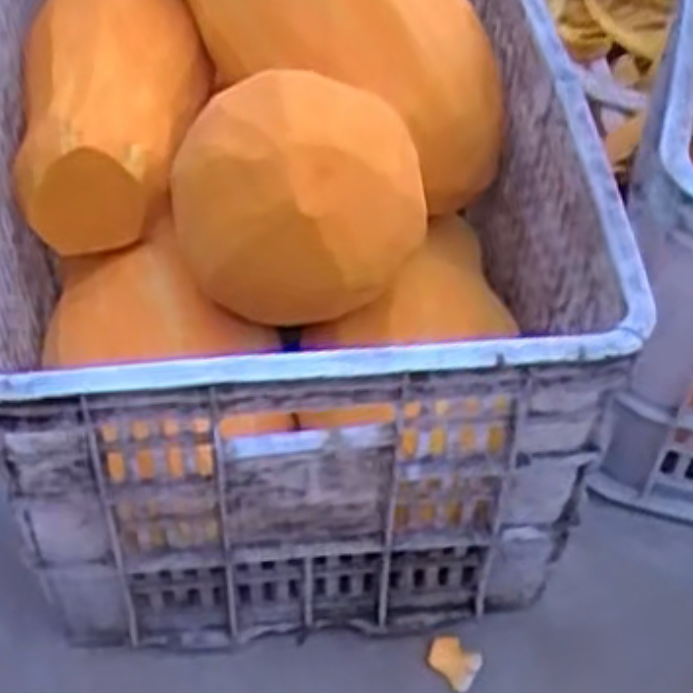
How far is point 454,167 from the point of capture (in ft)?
2.73

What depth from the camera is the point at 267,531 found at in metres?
0.70

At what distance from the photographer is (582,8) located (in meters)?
1.09

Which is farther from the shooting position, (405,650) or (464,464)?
(405,650)

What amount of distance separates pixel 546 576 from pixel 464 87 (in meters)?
0.32

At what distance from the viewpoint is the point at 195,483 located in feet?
2.15

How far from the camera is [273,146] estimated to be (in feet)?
1.99

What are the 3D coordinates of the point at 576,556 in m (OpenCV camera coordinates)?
(0.152, 0.139, 0.823)

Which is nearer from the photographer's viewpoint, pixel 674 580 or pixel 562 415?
pixel 562 415

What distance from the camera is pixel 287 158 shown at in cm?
60.8

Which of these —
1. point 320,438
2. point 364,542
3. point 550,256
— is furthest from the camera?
point 550,256

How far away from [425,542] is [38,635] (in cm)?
26.0

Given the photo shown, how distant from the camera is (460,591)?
768 mm

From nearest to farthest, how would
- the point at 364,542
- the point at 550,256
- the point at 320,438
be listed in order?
the point at 320,438
the point at 364,542
the point at 550,256

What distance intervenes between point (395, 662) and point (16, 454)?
291 mm

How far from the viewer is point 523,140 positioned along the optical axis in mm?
808

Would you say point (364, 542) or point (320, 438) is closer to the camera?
point (320, 438)

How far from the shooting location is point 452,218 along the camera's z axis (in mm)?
857

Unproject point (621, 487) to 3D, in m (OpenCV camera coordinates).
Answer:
(0.188, 0.097, 0.856)

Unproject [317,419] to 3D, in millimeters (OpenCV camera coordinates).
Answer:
(-15, 36, 619)

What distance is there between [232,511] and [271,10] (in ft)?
0.99

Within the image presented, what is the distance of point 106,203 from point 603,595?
1.322 ft

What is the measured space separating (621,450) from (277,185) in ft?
1.14
